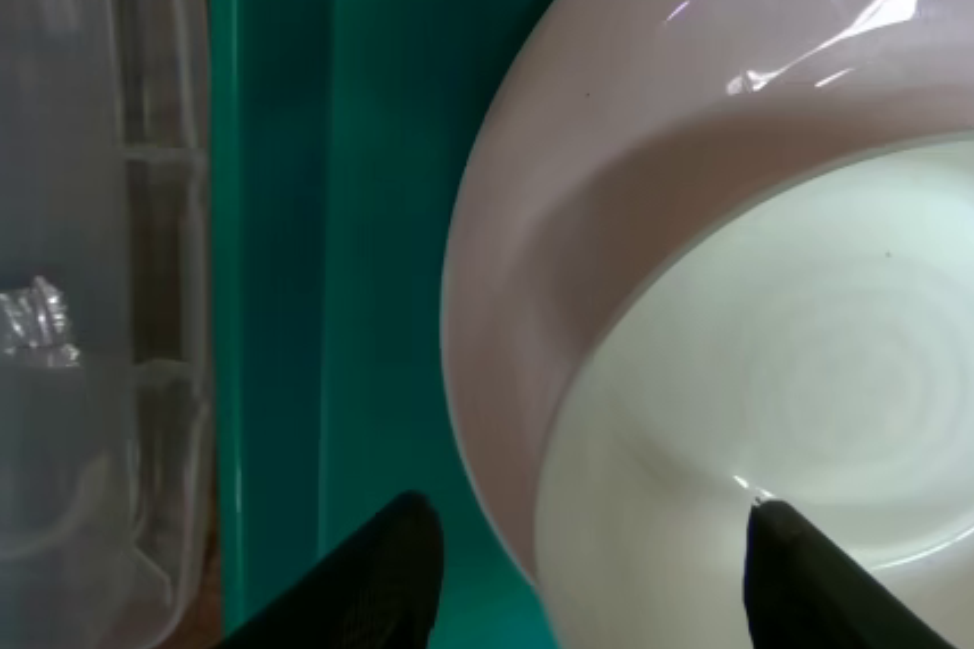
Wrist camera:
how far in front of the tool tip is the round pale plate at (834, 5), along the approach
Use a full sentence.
The fingertips would come level with the round pale plate at (834, 5) after a forward move of 5.8 centimeters.

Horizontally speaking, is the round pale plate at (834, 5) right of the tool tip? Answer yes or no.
yes

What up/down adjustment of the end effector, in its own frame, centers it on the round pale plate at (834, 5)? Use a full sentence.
The up/down offset of the round pale plate at (834, 5) from the tool axis, in the gripper's own frame, is 5.7 centimeters up.

